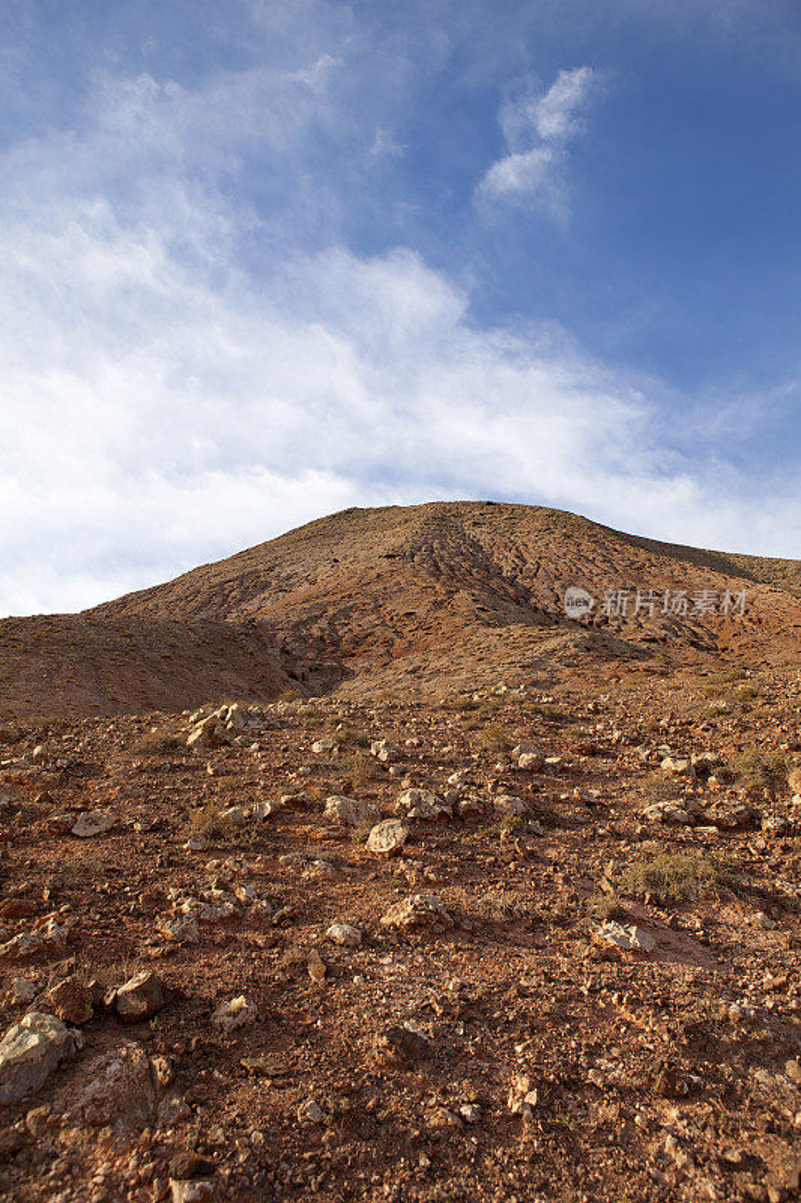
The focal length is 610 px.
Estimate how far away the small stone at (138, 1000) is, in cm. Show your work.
Edges: (113, 998), (164, 998)
Actual span ≈ 29.1 cm
Span in pixels = 164 - 113 = 51 px
Distance from the camera = focal length × actual span / span in pixels = 610 × 29.1 / 51 = 348.1 cm
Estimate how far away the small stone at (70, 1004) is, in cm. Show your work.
Edges: (73, 976), (73, 1025)
Actual span ≈ 26.5 cm
Span in pixels = 1025 - 976 = 49 px
Distance from the camera = focal length × actual span / span in pixels = 610 × 26.5 / 49 = 329.9 cm
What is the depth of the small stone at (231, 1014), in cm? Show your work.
Edges: (212, 1023), (255, 1004)
Actual span ≈ 26.6 cm
Span in pixels = √((255 - 212)² + (1023 - 1004)²) = 47 px
Distance from the camera = focal length × actual span / span in pixels = 610 × 26.6 / 47 = 345.2 cm
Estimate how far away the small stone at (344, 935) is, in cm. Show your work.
Edges: (325, 931), (362, 939)
Actual span ≈ 26.1 cm
Span in pixels = √((362 - 325)² + (939 - 931)²) = 38 px
Distance from the camera = focal length × actual span / span in pixels = 610 × 26.1 / 38 = 419.0 cm
